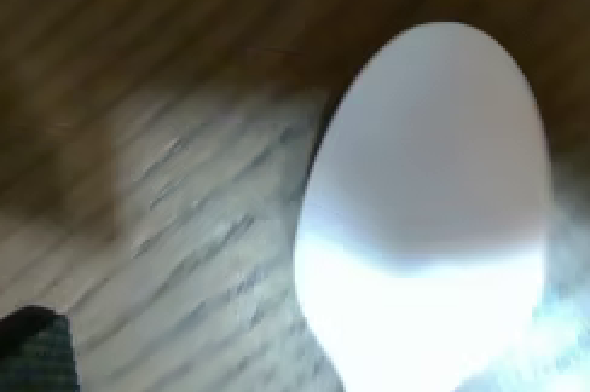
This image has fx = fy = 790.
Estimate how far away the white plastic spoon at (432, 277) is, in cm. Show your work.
Physical size ≈ 3.4 cm
Opposite edges: (296, 277), (542, 277)
Size in pixels = 542 - 296 = 246 px
Depth = focal length · physical size / size in pixels = 790 · 3.4 / 246 = 10.9 cm
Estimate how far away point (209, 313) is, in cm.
11.3
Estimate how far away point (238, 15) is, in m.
0.100
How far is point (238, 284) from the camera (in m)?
0.112
